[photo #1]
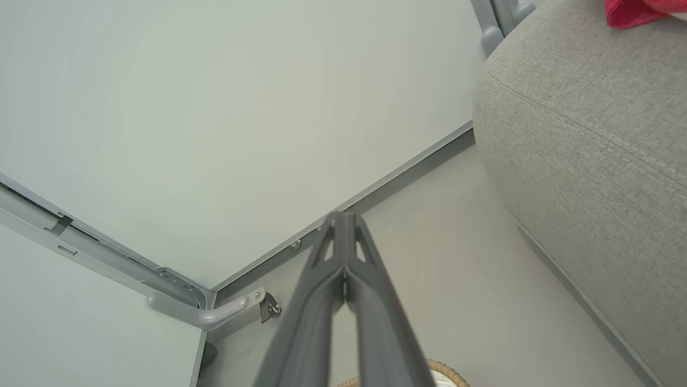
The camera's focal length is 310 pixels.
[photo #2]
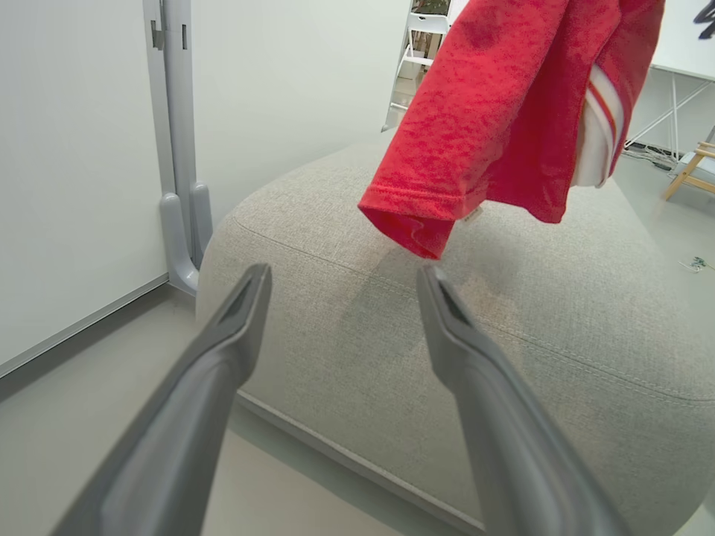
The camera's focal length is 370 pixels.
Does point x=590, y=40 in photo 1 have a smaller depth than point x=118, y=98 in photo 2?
yes
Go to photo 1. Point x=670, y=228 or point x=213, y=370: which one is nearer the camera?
point x=670, y=228
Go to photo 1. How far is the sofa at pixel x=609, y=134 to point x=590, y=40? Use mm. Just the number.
93
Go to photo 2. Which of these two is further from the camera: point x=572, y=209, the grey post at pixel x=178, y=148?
grey post at pixel x=178, y=148
